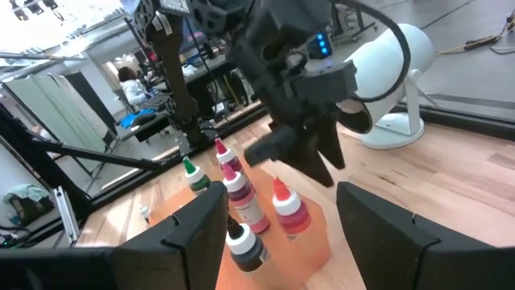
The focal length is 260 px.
left/right shift for the dark food coloring bottle @ [249, 252]: left 1.9 cm
Wrist-cam up/down from the tool axis toward the dark food coloring bottle @ [249, 252]: down
sensor-to-dark food coloring bottle @ [249, 252] distance: 24.9 cm
